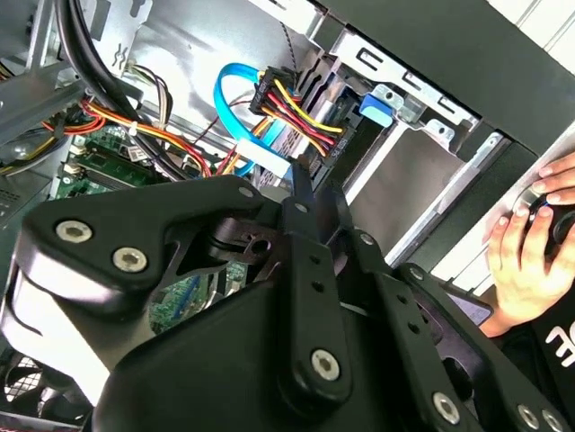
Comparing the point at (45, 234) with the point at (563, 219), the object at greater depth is the point at (563, 219).
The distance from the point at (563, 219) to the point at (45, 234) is 44.3 centimetres.
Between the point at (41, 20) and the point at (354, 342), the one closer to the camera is the point at (354, 342).
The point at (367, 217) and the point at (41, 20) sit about 25.2 centimetres from each other.
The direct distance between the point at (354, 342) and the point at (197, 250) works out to 5.4 centimetres.
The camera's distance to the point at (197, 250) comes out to 11.0 centimetres.
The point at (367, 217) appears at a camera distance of 30.3 centimetres.
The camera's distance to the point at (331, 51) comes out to 15.2 centimetres.
